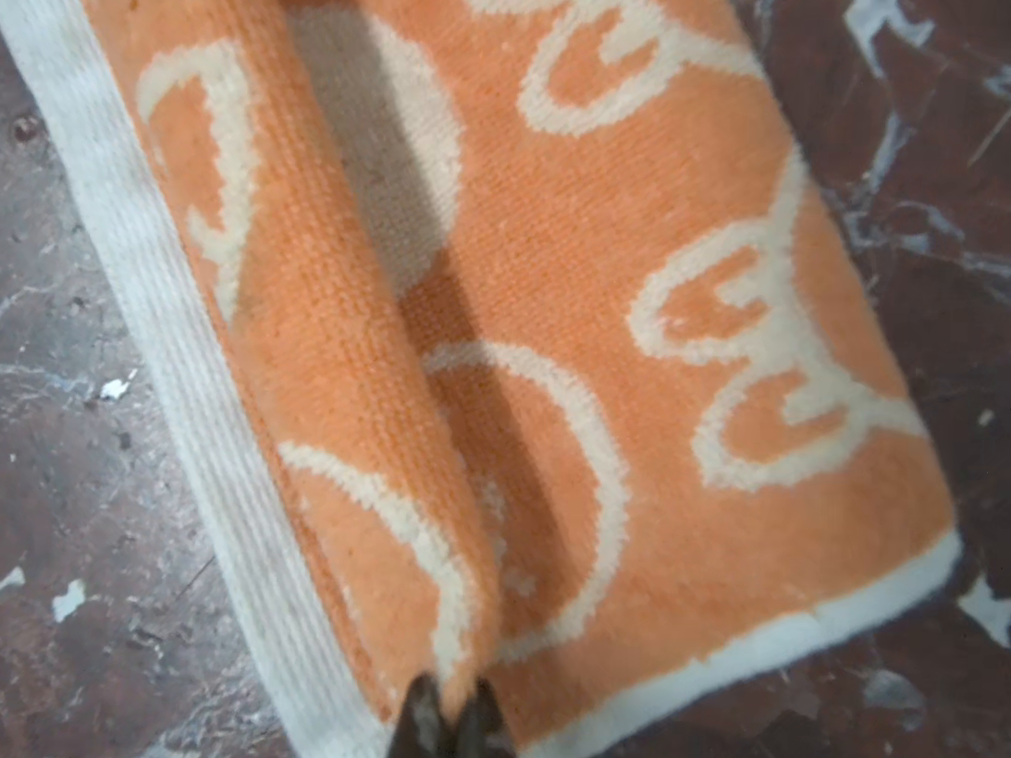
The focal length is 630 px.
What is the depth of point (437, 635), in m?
0.087
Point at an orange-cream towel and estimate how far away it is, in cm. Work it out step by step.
Position in the image: (560, 461)
Endpoints: (129, 323), (758, 66)
Size in the image = √((758 - 129)² + (323 - 66)²) = 679 px
Physical size ≈ 12.0 cm
Depth = focal length · physical size / size in the image = 630 · 12.0 / 679 = 11.1 cm
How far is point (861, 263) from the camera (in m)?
0.116
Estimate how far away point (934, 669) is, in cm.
11.6
